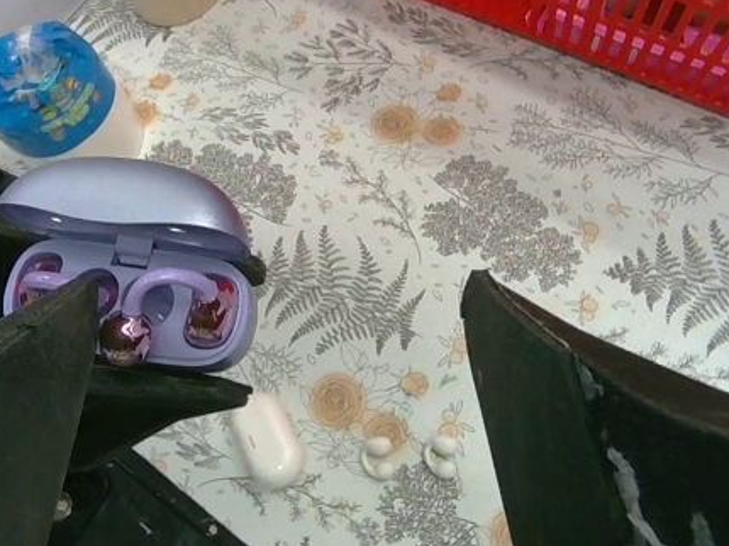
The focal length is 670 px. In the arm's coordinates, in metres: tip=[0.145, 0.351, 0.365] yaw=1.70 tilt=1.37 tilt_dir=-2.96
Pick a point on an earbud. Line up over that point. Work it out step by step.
Earbud: at (378, 446)
Going straight down, the gripper lands at: (402, 477)
Error right in the image ~ -0.014 m
Error up in the image ~ 0.019 m
Image right, in the arm's axes = (cos(yaw), sin(yaw)) = (cos(1.70), sin(1.70)) = (-0.129, 0.992)
Image up, in the arm's axes = (-sin(yaw), cos(yaw)) = (-0.992, -0.129)
Move = error right * image right + error up * image up = -0.014 * (-0.129, 0.992) + 0.019 * (-0.992, -0.129) = (-0.017, -0.016) m
Goal = tip + move = (0.145, 0.351) + (-0.017, -0.016) = (0.128, 0.335) m
Distance to move = sqrt((-0.017)**2 + (-0.016)**2) = 0.023 m
Lined up before moving (within 0.02 m)? 0.023 >= 0.02, so no
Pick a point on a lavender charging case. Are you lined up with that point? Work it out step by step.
Lavender charging case: at (126, 217)
Going straight down, the gripper lands at: (402, 477)
Error right in the image ~ -0.031 m
Error up in the image ~ 0.015 m
Image right, in the arm's axes = (cos(yaw), sin(yaw)) = (cos(1.70), sin(1.70)) = (-0.129, 0.992)
Image up, in the arm's axes = (-sin(yaw), cos(yaw)) = (-0.992, -0.129)
Move = error right * image right + error up * image up = -0.031 * (-0.129, 0.992) + 0.015 * (-0.992, -0.129) = (-0.011, -0.033) m
Goal = tip + move = (0.145, 0.351) + (-0.011, -0.033) = (0.134, 0.318) m
Distance to move = sqrt((-0.011)**2 + (-0.033)**2) = 0.035 m
Lined up (within 0.02 m)? 0.035 >= 0.02, so no
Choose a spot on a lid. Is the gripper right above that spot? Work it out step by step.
Lid: at (85, 197)
Going straight down, the gripper lands at: (402, 477)
Error right in the image ~ -0.041 m
Error up in the image ~ 0.020 m
Image right, in the arm's axes = (cos(yaw), sin(yaw)) = (cos(1.70), sin(1.70)) = (-0.129, 0.992)
Image up, in the arm's axes = (-sin(yaw), cos(yaw)) = (-0.992, -0.129)
Move = error right * image right + error up * image up = -0.041 * (-0.129, 0.992) + 0.020 * (-0.992, -0.129) = (-0.015, -0.043) m
Goal = tip + move = (0.145, 0.351) + (-0.015, -0.043) = (0.130, 0.308) m
Distance to move = sqrt((-0.015)**2 + (-0.043)**2) = 0.046 m
Lined up (within 0.02 m)? 0.046 >= 0.02, so no
